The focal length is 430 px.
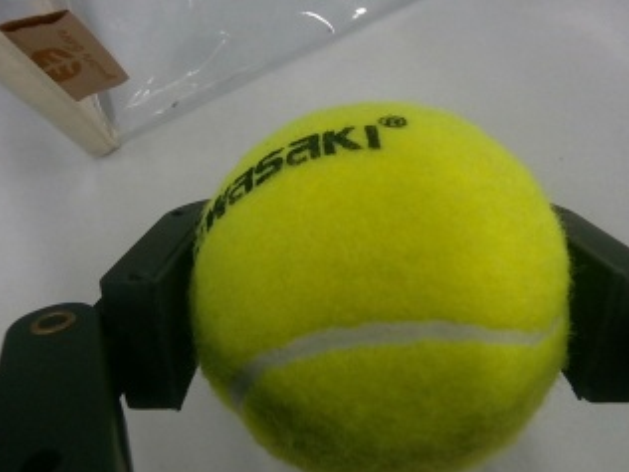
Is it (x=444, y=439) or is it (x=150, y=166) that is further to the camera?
(x=150, y=166)

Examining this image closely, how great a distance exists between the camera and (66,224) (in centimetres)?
16.4

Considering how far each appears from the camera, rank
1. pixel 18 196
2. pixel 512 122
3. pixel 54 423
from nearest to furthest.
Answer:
pixel 54 423, pixel 512 122, pixel 18 196

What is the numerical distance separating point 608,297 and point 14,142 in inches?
7.89

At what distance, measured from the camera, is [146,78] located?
0.171 meters

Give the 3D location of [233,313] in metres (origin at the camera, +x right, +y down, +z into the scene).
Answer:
(-0.012, 0.012, 0.065)

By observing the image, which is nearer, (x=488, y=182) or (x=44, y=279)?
(x=488, y=182)

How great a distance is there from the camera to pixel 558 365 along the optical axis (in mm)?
70

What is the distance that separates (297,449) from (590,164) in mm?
136

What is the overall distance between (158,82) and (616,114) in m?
0.167

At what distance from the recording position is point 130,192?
0.163m

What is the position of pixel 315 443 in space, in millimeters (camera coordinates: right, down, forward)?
(0, 30, 63)

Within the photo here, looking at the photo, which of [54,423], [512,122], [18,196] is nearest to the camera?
[54,423]

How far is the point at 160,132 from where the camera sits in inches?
6.52

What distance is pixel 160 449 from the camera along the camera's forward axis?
0.148m

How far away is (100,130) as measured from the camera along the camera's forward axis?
15.4cm

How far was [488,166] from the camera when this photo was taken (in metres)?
0.065

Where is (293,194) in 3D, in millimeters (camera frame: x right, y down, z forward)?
(-3, -6, 65)

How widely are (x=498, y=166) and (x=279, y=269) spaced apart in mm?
38

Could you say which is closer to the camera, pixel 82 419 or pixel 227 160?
pixel 82 419

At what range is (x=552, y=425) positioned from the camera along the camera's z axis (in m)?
0.132

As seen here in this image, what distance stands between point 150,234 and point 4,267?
11.4cm

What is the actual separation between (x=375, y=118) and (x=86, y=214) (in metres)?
0.133
